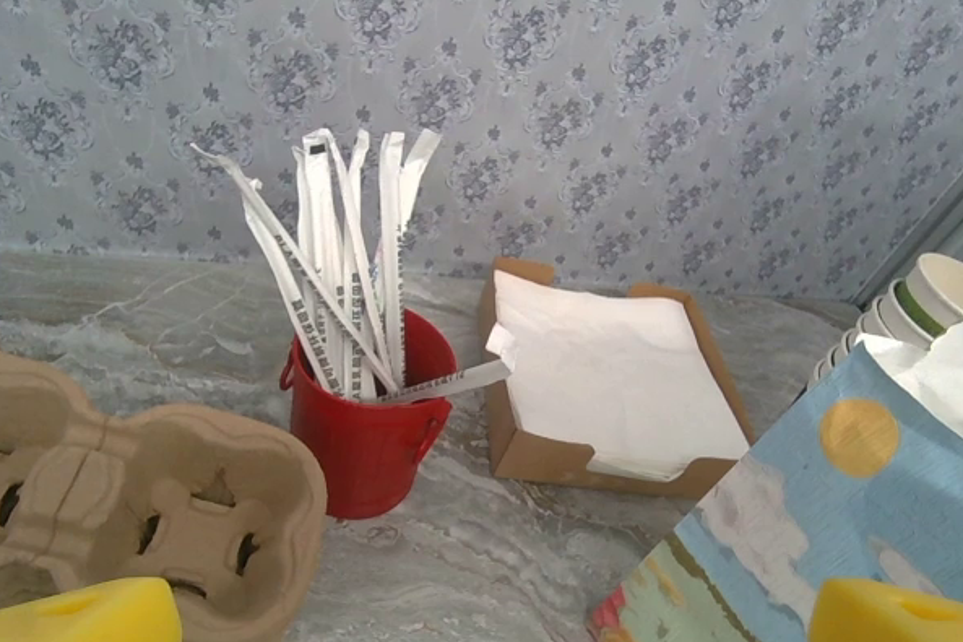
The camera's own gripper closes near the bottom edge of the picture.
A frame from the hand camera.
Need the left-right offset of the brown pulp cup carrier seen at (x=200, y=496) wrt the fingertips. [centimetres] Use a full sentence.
The horizontal offset in the image from the tool tip to the brown pulp cup carrier seen at (x=200, y=496) is 15.1 centimetres left.
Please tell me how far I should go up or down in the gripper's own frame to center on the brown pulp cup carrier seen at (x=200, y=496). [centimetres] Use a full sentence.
The gripper's vertical error to the brown pulp cup carrier seen at (x=200, y=496), expressed in its own frame, is 12.8 centimetres down.
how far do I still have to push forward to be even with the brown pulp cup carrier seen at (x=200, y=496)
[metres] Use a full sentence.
The brown pulp cup carrier seen at (x=200, y=496) lies ahead of the gripper tips, along the gripper axis, by 0.201 metres.
